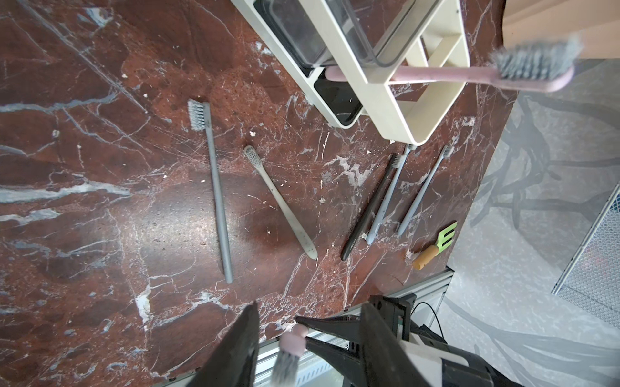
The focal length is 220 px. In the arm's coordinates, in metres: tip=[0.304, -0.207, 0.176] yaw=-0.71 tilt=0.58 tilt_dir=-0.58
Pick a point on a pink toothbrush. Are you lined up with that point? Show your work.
Pink toothbrush: pixel (534, 66)
Spot straight below the gripper: (223, 191)
Offset right in the image ≈ 0.080 m
Offset up in the image ≈ 0.093 m
Image right, in the arm's axes = (cos(yaw), sin(yaw)) = (cos(-0.71), sin(-0.71)) = (0.758, -0.652)
Image up, in the arm's axes = (-sin(yaw), cos(yaw)) = (0.652, 0.758)
Move = offset right · image right + offset up · image up = 0.080 · (0.758, -0.652) + 0.093 · (0.652, 0.758) = (0.121, 0.018) m
Target = tip + move = (0.304, -0.207) + (0.121, 0.018) = (0.425, -0.189) m
Distance to move = √(0.121² + 0.018²) = 0.122 m
Lined up (within 0.02 m)? 0.122 ≥ 0.02, so no
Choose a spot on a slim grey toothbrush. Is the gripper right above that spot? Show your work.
Slim grey toothbrush: pixel (304, 239)
Spot straight below the gripper: (223, 191)
Offset right in the image ≈ 0.093 m
Offset up in the image ≈ -0.087 m
Image right, in the arm's axes = (cos(yaw), sin(yaw)) = (cos(-0.71), sin(-0.71)) = (0.758, -0.652)
Image up, in the arm's axes = (-sin(yaw), cos(yaw)) = (0.652, 0.758)
Move = offset right · image right + offset up · image up = 0.093 · (0.758, -0.652) + (-0.087) · (0.652, 0.758) = (0.014, -0.127) m
Target = tip + move = (0.304, -0.207) + (0.014, -0.127) = (0.318, -0.334) m
Distance to move = √(0.014² + (-0.127)²) = 0.128 m
Lined up (within 0.02 m)? 0.128 ≥ 0.02, so no
